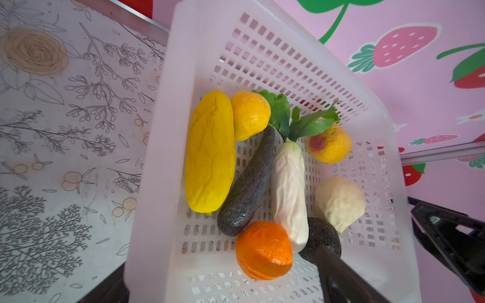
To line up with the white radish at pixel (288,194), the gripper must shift right.
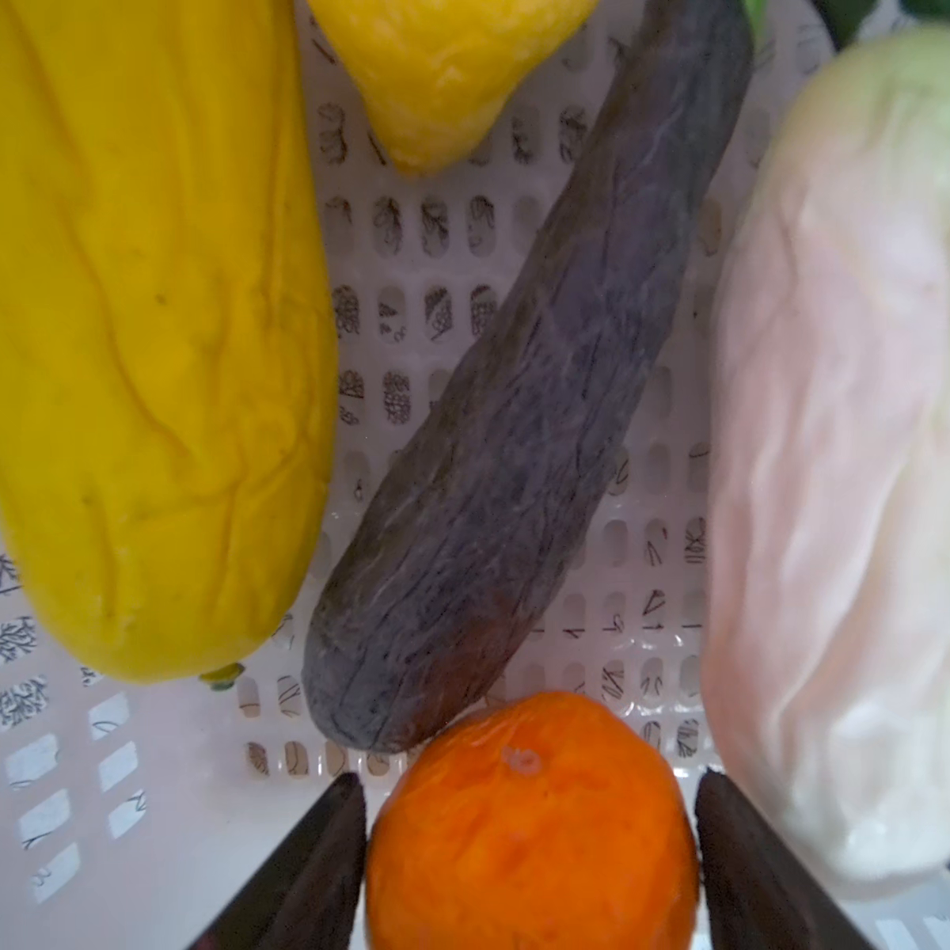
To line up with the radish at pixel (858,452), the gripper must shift right.
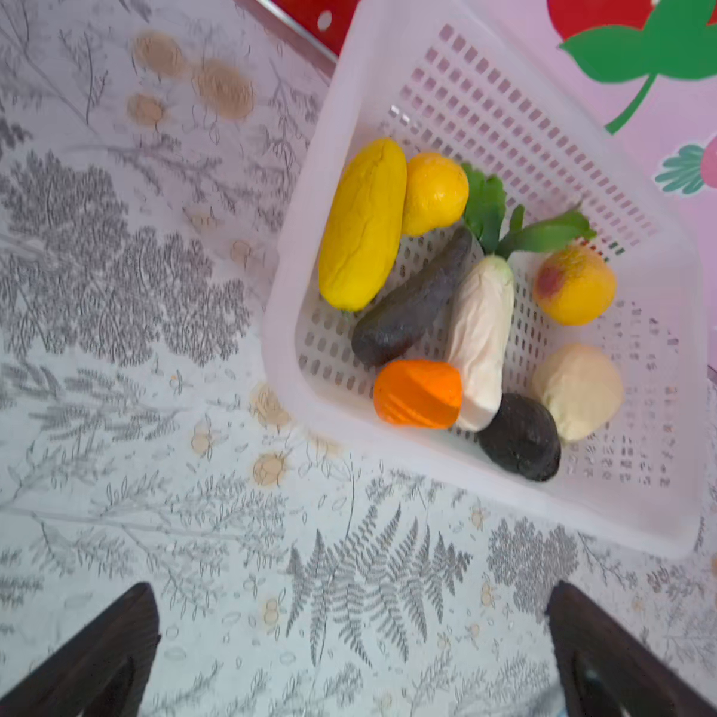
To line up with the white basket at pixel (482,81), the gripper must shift right.
